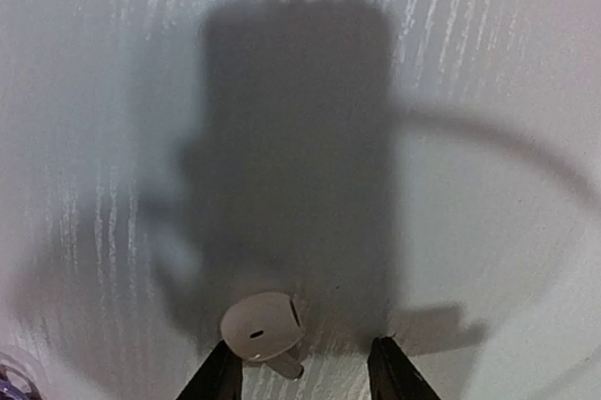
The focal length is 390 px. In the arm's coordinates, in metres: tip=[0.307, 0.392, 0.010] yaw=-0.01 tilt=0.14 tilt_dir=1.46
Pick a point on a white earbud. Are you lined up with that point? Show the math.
White earbud: at (260, 328)
Spot straight below the gripper: (305, 354)
Error right in the picture ≈ -0.010 m
Error up in the picture ≈ 0.016 m
Picture right, in the arm's axes = (cos(yaw), sin(yaw)) = (cos(-0.01), sin(-0.01)) = (1.000, -0.010)
Picture up, in the arm's axes = (-sin(yaw), cos(yaw)) = (0.010, 1.000)
Move = error right × picture right + error up × picture up = -0.010 × (1.000, -0.010) + 0.016 × (0.010, 1.000) = (-0.010, 0.016) m
New position = tip + move = (0.307, 0.392) + (-0.010, 0.016) = (0.297, 0.408) m
Distance to move = √((-0.010)² + 0.016²) = 0.019 m
Lined up (within 0.02 m)? 0.019 < 0.02, so yes
